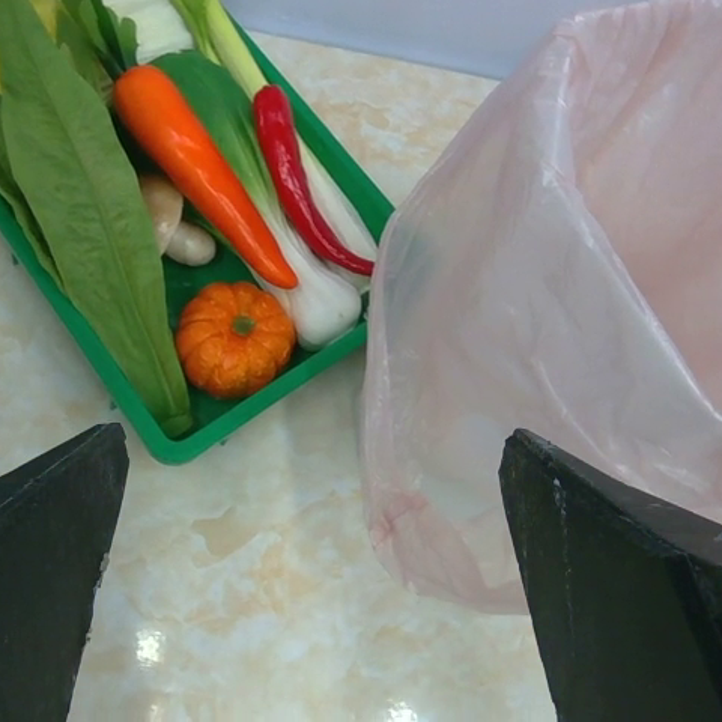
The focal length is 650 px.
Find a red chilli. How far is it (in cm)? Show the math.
Pixel: (271, 109)
Edge pixels: (255, 96), (344, 269)
Span in pixels = √((344 - 255)² + (269 - 96)²) = 195 px
True span ≈ 13.4 cm
Depth = focal length · true span / span in pixels = 650 · 13.4 / 195 = 44.7 cm
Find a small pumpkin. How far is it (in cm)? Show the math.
Pixel: (236, 330)
Edge pixels: (189, 382), (274, 296)
Span in pixels = √((274 - 189)² + (382 - 296)²) = 121 px
True span ≈ 7.9 cm
Depth = focal length · true span / span in pixels = 650 · 7.9 / 121 = 42.4 cm
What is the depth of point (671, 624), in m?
0.08
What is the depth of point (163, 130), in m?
0.41
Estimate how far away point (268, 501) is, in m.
0.43
